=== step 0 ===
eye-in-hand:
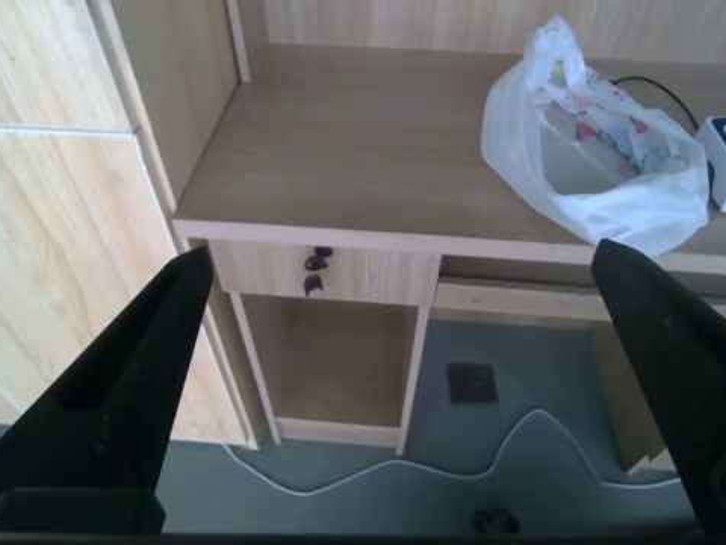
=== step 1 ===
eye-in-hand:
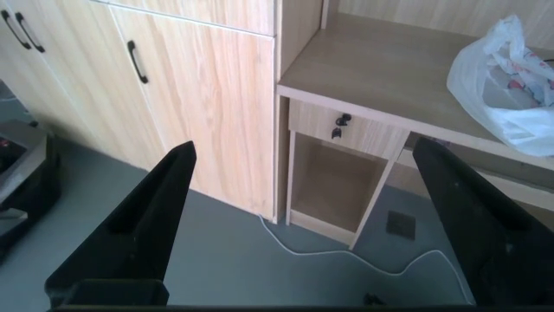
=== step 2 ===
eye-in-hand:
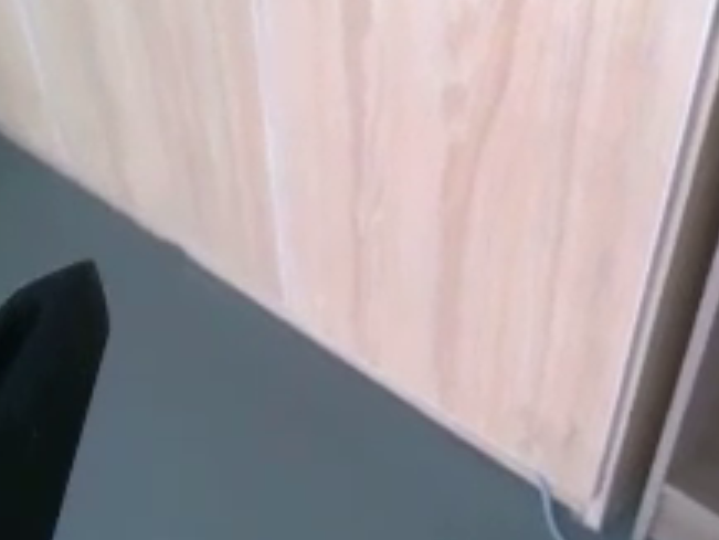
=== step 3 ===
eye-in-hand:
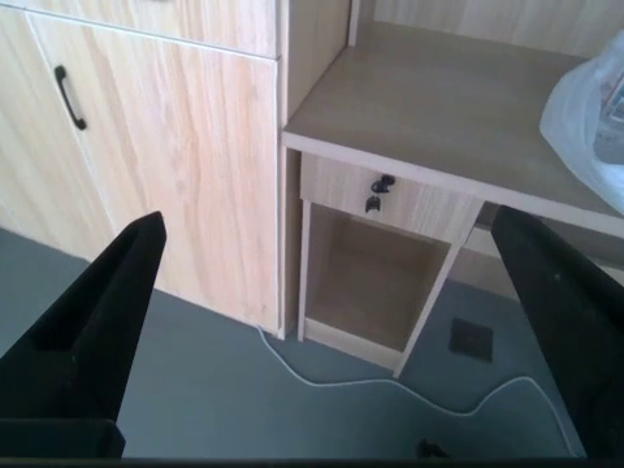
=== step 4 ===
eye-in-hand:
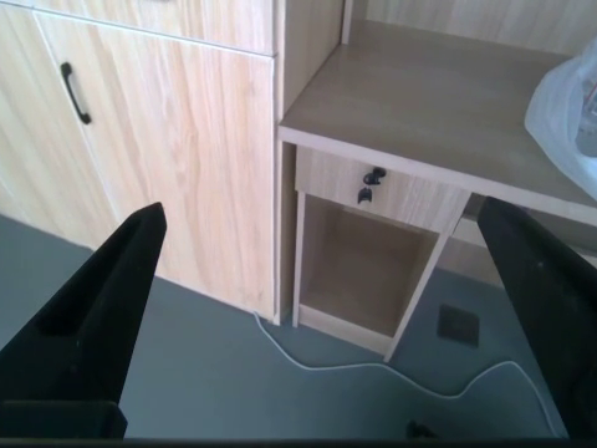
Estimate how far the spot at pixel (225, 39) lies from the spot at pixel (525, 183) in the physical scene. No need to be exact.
42 centimeters
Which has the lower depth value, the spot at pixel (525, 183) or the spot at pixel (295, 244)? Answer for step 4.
the spot at pixel (525, 183)
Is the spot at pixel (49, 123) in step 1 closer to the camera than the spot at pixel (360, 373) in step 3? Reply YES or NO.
NO
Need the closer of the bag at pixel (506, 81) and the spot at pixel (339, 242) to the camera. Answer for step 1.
the bag at pixel (506, 81)
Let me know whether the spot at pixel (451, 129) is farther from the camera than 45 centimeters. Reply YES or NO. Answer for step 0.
YES
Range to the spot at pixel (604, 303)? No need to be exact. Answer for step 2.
83 centimeters
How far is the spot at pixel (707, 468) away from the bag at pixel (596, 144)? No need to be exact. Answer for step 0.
60 centimeters
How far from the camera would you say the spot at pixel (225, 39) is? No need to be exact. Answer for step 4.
52 centimeters
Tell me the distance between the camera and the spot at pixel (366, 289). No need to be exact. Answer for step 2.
101 centimeters
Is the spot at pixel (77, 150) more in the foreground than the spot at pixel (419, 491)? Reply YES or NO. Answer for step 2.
NO
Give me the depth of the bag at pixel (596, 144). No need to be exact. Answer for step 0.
61 centimeters
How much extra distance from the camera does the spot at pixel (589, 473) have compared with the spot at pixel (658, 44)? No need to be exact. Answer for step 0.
20 centimeters
